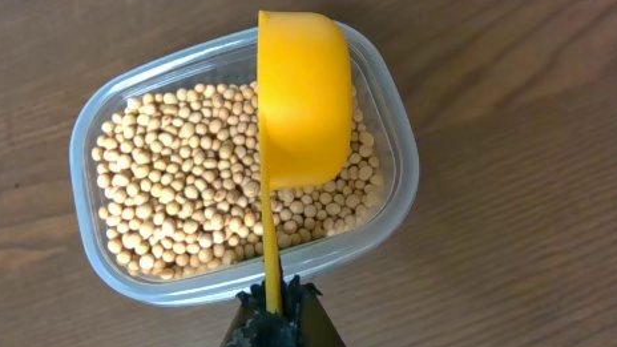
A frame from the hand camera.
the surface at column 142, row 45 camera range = 29.4 centimetres
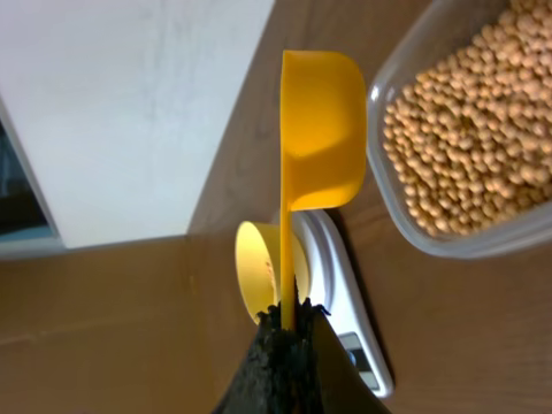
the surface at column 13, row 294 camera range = 101.6 centimetres
